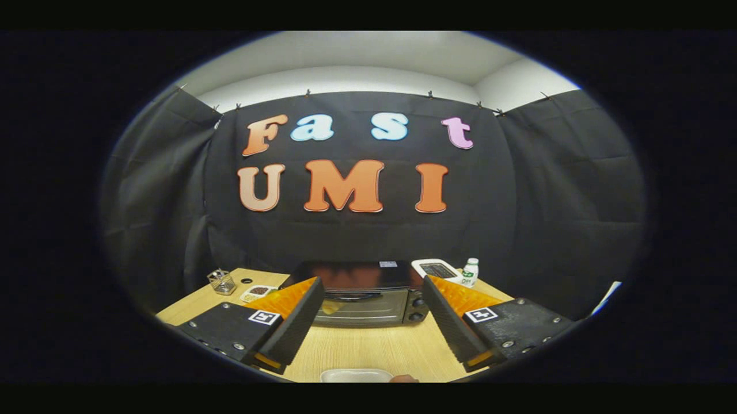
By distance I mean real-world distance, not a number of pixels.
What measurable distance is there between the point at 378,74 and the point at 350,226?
1.466 metres

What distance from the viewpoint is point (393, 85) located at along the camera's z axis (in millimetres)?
1178

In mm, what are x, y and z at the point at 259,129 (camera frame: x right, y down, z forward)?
(-638, -547, 809)

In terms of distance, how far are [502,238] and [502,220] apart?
122mm

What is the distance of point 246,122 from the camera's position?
0.796 m

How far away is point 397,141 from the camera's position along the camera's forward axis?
85.2cm

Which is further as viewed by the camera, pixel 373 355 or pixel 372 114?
pixel 372 114

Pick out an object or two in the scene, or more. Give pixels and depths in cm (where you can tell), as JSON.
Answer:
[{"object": "small dish", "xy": [257, 292]}, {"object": "wooden table", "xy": [368, 348], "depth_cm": 33.6}, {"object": "wire basket", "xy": [221, 281]}, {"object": "pale tray", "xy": [357, 375]}, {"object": "white tray", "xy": [437, 269], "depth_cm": 66.3}, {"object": "toaster oven", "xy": [360, 293], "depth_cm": 41.4}]

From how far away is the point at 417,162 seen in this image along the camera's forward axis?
860 mm

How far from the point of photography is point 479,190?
0.894m

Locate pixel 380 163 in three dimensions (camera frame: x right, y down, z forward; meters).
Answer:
(0.032, -0.272, 0.846)

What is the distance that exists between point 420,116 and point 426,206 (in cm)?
56.0

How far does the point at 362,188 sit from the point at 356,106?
52.3 centimetres

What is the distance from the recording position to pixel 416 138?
85.9 centimetres

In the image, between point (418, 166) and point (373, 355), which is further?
point (418, 166)

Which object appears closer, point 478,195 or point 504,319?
point 504,319

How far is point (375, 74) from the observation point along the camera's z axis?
1157mm

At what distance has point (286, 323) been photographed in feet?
0.242
